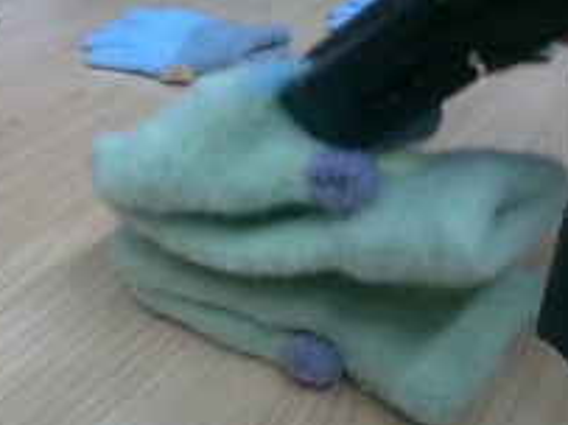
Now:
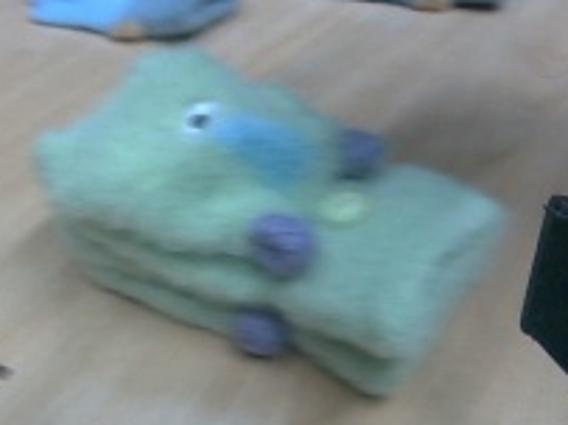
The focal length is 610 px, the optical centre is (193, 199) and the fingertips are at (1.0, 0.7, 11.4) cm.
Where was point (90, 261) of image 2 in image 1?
[144, 283]
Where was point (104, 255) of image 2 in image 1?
[158, 275]
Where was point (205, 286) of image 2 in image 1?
[260, 304]
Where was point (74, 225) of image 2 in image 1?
[124, 232]
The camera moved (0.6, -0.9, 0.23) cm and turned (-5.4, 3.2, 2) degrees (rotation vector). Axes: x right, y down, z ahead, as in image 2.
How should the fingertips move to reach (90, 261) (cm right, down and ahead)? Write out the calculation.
In image 1: (144, 283)
Lens distortion: small
Corrected for the turn = (144, 283) rotated by (5.4, -3.2, -2) degrees = (112, 228)
Disparity in y = 228 - 261 = -33 px
Pixels from centre = 228 - 199 = 29 px
Depth = (focal length · move down - pixels from centre · move ahead) / disparity = (610 · (-0.9) - 29 · 0.23) / (-33) = (-549 - 6.67) / (-33) = -555.67 / (-33) = 16.8 cm
Right of the camera = (x - centre x) · depth / focal length = (90 - 193) · 16.8 / 610 = -2.8 cm
Down from the camera = (y - centre y) · depth / focal length = (261 - 199) · 16.8 / 610 = 1.7 cm
From the fingertips = (right, down, depth) - fingertips = (-2.8, 1.7, 16.8) - (1.0, 0.7, 11.4) = (-3.8, 1.0, 5.4) cm
Between the fingers? no
